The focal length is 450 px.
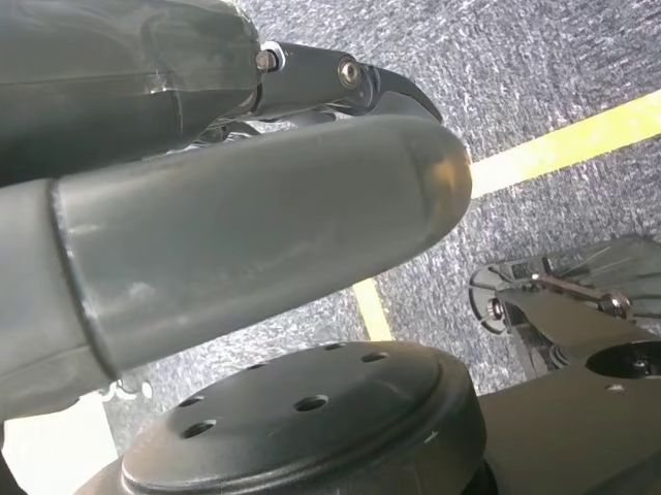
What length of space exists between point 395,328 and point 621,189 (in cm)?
37.0

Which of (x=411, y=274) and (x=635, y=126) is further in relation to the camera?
(x=411, y=274)

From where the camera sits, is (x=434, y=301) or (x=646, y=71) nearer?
(x=646, y=71)

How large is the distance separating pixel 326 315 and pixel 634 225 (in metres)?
0.482

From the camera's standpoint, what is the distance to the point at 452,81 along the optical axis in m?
0.616

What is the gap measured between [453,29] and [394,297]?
0.400m

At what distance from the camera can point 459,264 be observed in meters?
0.657

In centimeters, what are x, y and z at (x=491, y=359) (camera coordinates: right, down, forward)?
(23.1, 16.2, 65.5)

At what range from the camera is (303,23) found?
2.387 feet

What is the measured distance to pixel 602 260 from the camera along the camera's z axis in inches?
20.88

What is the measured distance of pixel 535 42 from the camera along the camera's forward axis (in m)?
0.553

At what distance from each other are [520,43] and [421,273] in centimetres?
33.6

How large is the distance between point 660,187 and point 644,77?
4.79 inches

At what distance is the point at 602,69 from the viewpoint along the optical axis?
52.1 cm

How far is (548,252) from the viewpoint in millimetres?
584

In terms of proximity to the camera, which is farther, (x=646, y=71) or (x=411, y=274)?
(x=411, y=274)

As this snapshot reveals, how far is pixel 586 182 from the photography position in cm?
54.7

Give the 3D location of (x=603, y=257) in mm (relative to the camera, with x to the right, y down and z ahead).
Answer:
(316, 11, 530)

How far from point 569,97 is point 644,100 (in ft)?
0.245

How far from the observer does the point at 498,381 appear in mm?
654

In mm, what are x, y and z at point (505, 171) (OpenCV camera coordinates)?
(230, -100, 597)
